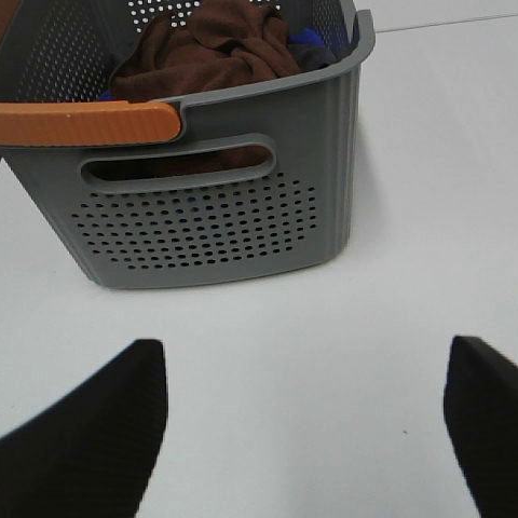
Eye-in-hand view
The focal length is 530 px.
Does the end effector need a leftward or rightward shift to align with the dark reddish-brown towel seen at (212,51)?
Left.

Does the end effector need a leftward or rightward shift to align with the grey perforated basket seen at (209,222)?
Left.

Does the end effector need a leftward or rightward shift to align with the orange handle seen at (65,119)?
Left.

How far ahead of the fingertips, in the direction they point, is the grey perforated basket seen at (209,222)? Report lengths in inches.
10.3 in.

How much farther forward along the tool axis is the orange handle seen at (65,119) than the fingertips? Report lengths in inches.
7.9 in.

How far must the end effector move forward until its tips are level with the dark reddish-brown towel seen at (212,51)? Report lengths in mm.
422 mm.

